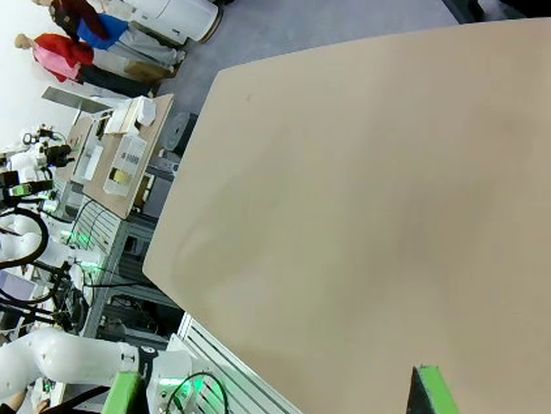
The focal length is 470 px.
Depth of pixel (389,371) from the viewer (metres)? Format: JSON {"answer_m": 0.530}
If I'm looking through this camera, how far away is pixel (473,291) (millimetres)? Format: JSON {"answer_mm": 484}
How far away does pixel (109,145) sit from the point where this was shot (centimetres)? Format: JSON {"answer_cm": 246.3}
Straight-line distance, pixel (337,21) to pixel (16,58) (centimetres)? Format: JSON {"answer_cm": 375.9}
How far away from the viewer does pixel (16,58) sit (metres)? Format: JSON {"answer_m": 4.494}
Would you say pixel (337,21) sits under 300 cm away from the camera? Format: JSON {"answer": true}
